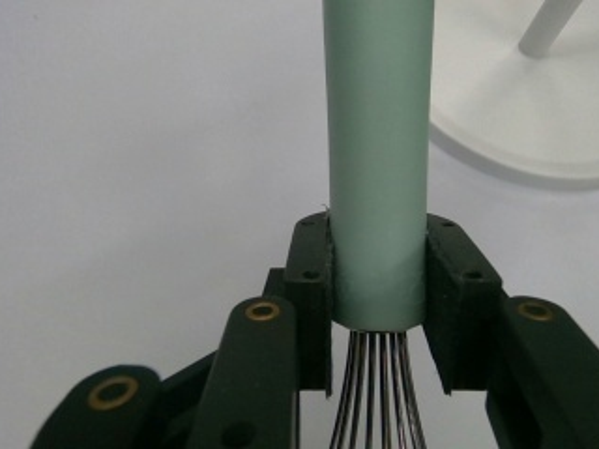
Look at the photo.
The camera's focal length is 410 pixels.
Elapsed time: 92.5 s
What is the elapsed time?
The elapsed time is 92.5 s.

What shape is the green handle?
The green handle is a long cylinder.

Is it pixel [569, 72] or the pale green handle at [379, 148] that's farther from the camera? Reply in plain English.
Of pixel [569, 72] and the pale green handle at [379, 148], the more remote from the camera is pixel [569, 72].

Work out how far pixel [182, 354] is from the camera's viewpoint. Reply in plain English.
The depth of pixel [182, 354] is 18.6 cm.

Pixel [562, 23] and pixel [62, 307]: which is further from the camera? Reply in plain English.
Looking at pixel [562, 23] and pixel [62, 307], the one further back is pixel [562, 23].

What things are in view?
A whisk with a green handle, black gripper fingers, a round white base with a post, and a white surface.

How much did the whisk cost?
I can't tell the whisk's price from the photo.

